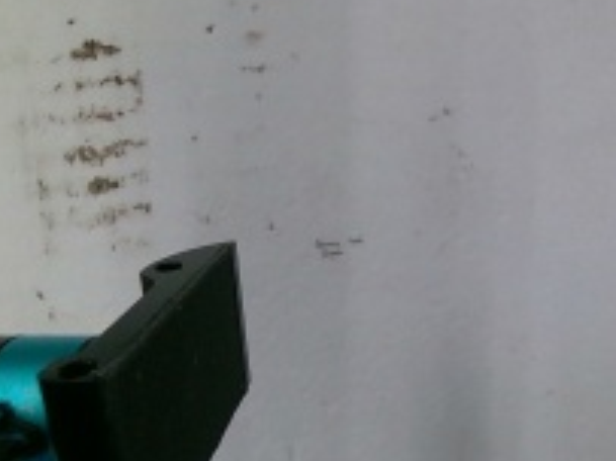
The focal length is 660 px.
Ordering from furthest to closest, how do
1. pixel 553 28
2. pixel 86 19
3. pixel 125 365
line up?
pixel 86 19
pixel 553 28
pixel 125 365

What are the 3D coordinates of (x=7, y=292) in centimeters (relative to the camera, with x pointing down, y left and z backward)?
(2.2, 10.2, -25.1)

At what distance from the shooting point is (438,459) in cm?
22.2

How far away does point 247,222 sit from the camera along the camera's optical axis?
232 millimetres

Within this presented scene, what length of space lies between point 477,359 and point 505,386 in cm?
1.3

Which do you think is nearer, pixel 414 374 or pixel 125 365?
pixel 125 365

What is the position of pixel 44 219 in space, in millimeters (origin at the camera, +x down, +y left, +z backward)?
(-3, 88, -247)

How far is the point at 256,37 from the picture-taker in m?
0.229

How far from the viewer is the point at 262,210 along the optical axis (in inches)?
9.09

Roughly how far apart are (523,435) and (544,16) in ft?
0.463

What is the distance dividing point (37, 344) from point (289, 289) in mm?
143

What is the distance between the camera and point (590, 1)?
205 millimetres

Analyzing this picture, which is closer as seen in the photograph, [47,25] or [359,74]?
[359,74]

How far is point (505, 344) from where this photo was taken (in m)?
0.215

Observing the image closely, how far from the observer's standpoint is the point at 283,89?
22.8 centimetres

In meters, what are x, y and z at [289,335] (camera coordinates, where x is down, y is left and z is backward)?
(0.036, 0.005, -0.231)

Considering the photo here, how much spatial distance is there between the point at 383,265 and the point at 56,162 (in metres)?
0.117

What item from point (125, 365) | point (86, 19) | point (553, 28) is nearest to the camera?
point (125, 365)

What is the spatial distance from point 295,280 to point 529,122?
95mm

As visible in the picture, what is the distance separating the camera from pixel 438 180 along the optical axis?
0.714 feet

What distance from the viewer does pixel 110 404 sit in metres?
0.073

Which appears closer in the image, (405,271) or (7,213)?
(405,271)

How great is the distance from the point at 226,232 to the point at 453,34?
101 millimetres
